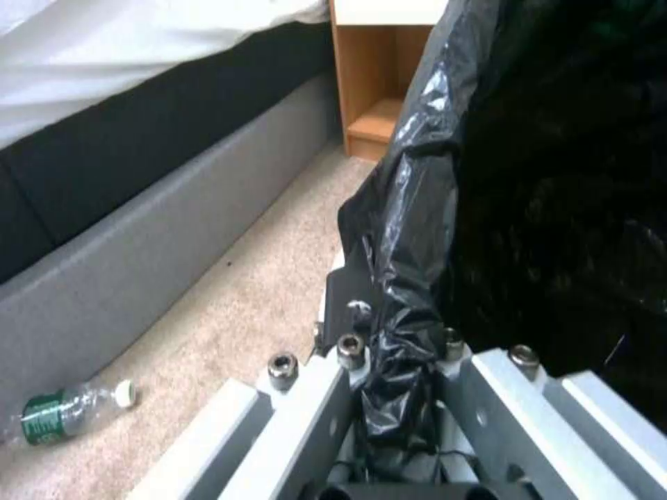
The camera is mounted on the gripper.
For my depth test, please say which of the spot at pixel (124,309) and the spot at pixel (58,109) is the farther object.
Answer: spot at pixel (124,309)
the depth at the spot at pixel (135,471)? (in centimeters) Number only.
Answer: 47.0
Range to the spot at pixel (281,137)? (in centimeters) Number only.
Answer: 81.8
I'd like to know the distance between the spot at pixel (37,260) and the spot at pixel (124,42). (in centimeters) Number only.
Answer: 28.4
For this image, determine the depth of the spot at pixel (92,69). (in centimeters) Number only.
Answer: 47.2
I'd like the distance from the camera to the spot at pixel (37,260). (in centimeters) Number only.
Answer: 50.0
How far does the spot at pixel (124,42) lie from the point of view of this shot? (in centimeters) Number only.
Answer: 51.6
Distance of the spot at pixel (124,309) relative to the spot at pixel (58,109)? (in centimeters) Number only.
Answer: 26.5
